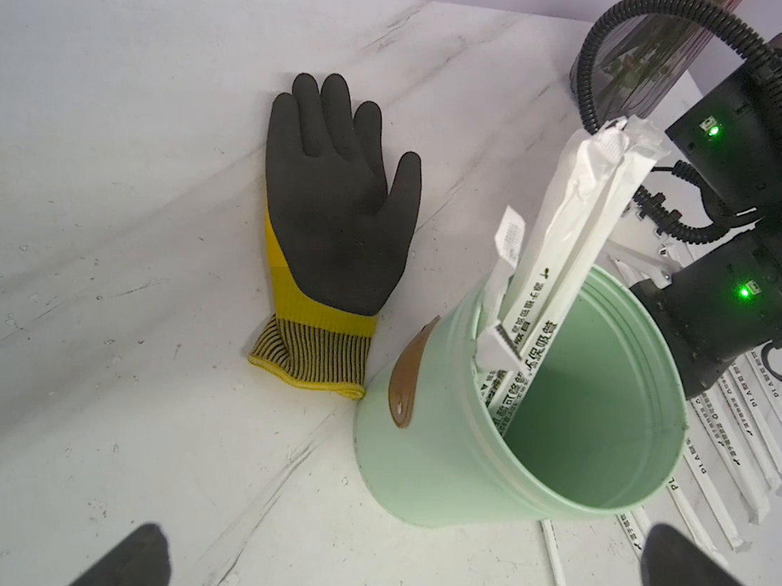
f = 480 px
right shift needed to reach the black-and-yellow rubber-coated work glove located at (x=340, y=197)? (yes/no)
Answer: no
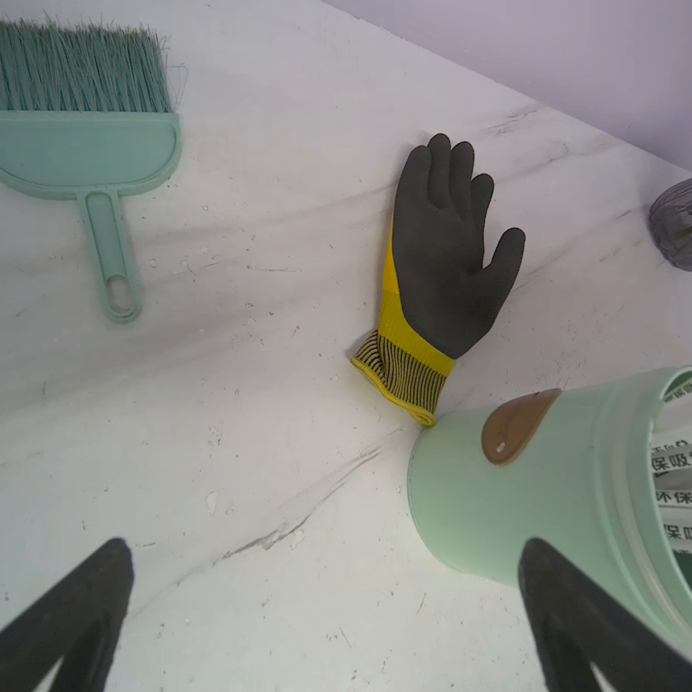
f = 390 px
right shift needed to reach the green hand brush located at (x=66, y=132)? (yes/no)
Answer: no
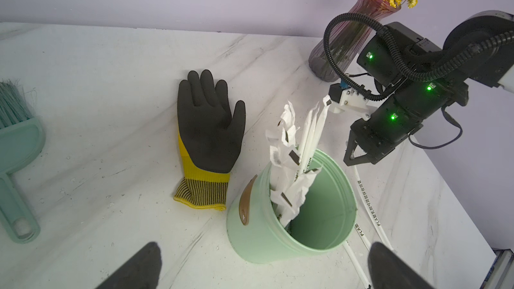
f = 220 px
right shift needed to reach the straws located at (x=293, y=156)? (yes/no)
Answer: yes
